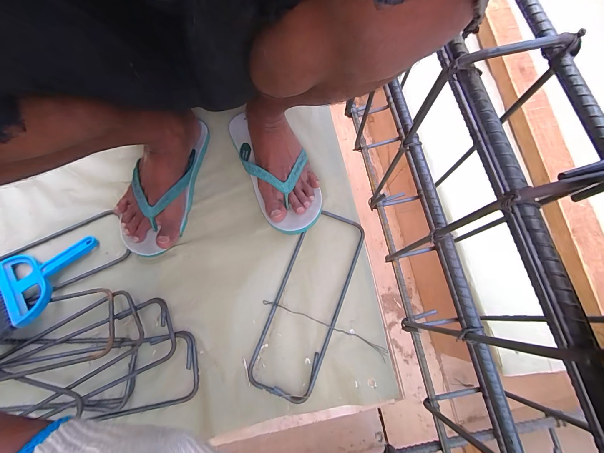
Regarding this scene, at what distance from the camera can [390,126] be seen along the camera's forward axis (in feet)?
2.22

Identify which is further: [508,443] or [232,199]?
[232,199]

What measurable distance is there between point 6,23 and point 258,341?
423mm

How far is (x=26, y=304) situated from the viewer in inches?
16.70

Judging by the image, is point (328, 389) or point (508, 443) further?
point (328, 389)

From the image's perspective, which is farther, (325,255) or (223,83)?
(325,255)

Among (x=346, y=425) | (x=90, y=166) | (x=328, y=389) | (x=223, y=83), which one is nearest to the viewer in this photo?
(x=223, y=83)

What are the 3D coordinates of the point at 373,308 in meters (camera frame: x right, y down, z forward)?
(0.116, 0.133, 0.463)

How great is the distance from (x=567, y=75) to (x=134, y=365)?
0.58 m

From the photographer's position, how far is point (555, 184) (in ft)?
0.58

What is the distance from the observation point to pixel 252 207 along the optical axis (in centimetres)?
51.5

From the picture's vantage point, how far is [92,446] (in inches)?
6.68

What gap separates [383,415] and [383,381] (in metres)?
0.26

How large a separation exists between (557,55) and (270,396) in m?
0.49

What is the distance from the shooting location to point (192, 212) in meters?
0.51

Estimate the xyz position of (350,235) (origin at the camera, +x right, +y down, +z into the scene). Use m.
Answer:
(0.083, 0.016, 0.496)

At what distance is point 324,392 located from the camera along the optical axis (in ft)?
1.38

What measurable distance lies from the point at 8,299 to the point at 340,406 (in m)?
0.51

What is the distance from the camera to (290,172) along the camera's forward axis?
0.49m

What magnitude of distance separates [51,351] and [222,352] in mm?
257

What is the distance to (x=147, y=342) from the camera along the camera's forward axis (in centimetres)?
43.4

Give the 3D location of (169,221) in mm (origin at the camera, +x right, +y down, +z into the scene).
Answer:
(-218, -8, 473)

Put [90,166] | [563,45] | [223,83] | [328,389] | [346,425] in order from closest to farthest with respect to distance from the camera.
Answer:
[563,45] → [223,83] → [328,389] → [90,166] → [346,425]
